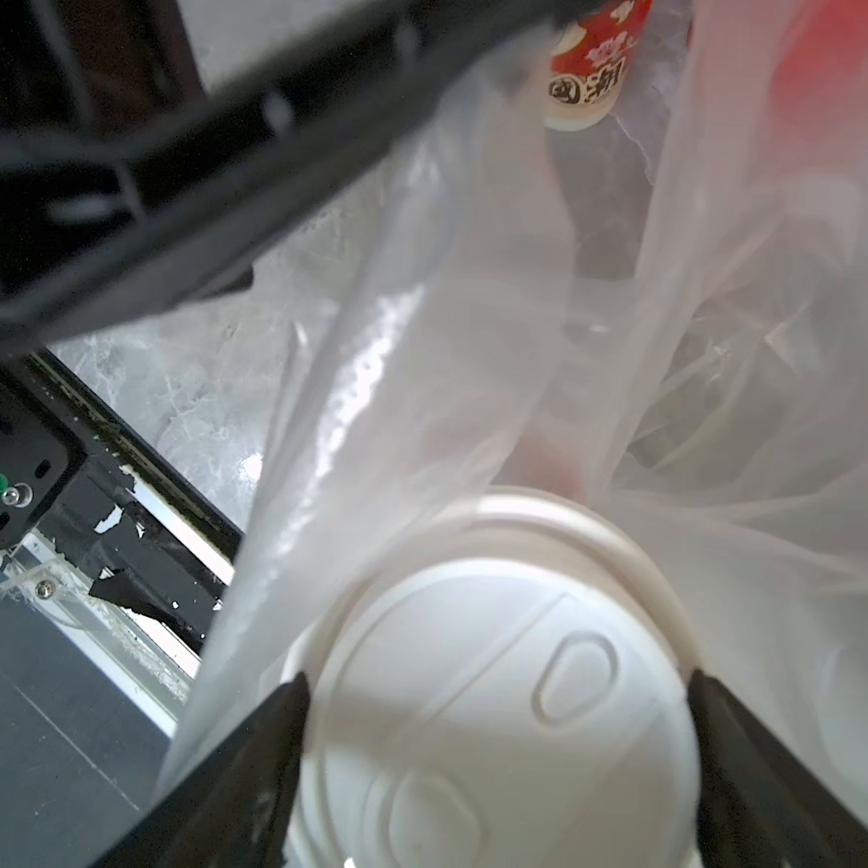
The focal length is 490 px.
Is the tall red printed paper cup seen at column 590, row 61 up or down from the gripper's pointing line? Up.
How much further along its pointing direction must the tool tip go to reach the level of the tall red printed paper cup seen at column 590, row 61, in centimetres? 21.4 cm.
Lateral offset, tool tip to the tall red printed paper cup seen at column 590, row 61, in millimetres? 43 mm to the right.
